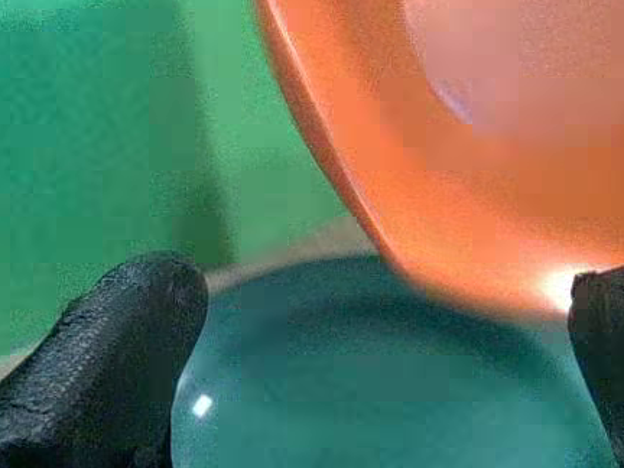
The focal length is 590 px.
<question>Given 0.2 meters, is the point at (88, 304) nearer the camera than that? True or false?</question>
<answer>True.</answer>
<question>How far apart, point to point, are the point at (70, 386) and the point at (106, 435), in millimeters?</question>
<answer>8 millimeters.</answer>
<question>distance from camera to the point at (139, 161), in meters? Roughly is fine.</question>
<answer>0.34 meters.</answer>
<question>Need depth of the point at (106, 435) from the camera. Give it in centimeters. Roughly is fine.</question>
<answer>7 centimeters.</answer>
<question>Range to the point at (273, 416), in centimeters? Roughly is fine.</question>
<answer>24 centimeters.</answer>
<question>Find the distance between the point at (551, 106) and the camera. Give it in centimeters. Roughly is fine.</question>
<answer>19 centimeters.</answer>
